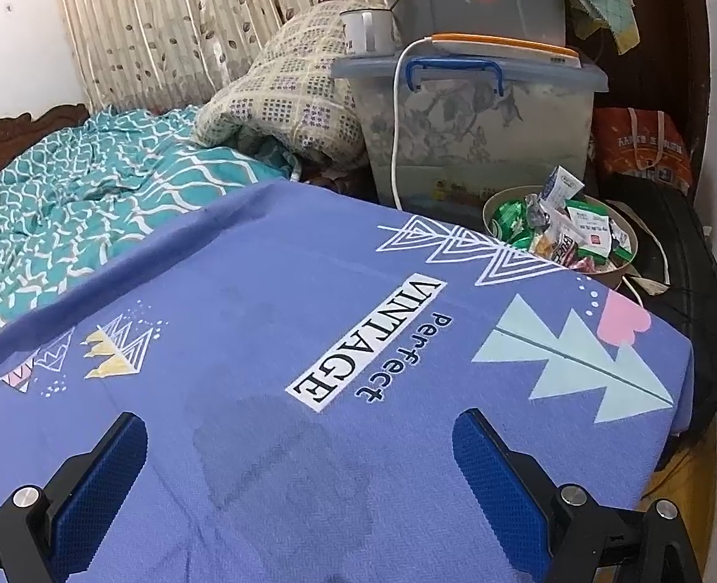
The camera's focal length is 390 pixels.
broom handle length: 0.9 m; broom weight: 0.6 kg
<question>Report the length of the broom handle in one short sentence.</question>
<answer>The broom handle is 0.9 m long.</answer>
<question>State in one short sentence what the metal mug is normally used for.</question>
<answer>It is normally used for holding drinks.</answer>
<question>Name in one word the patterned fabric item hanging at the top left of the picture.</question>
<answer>Curtain</answer>
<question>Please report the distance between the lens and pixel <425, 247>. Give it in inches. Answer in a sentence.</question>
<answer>It's roughly 16.1 inches from the lens.</answer>
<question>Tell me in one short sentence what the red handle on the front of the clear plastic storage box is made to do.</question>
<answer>The handle on the storage box is blue, not red, and it is made to latch the lid or help carry the box.</answer>
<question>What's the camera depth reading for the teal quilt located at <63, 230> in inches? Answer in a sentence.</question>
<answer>It's 30.4 inches away.</answer>
